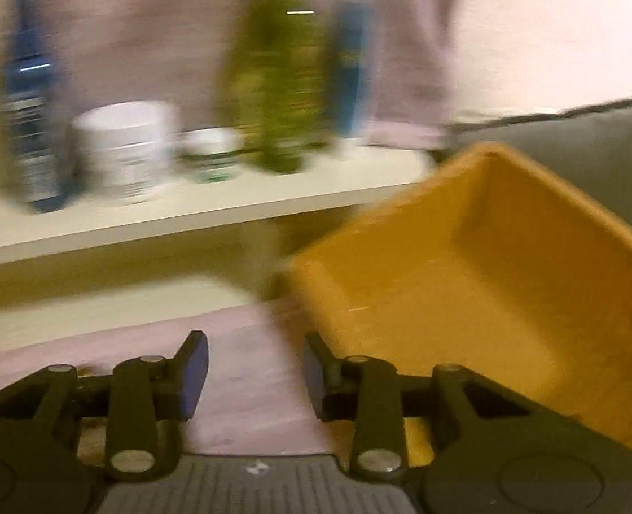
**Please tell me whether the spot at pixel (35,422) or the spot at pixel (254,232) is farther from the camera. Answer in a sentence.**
The spot at pixel (254,232), it's more distant.

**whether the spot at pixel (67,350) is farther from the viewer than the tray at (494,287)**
no

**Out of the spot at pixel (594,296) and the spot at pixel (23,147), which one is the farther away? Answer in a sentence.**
My answer is the spot at pixel (594,296).

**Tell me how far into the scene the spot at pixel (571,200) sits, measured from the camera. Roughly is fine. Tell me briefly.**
Around 27 centimetres.

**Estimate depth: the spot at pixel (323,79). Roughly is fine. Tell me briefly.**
Roughly 35 centimetres.

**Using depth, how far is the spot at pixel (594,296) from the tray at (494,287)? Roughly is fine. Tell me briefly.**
approx 9 centimetres

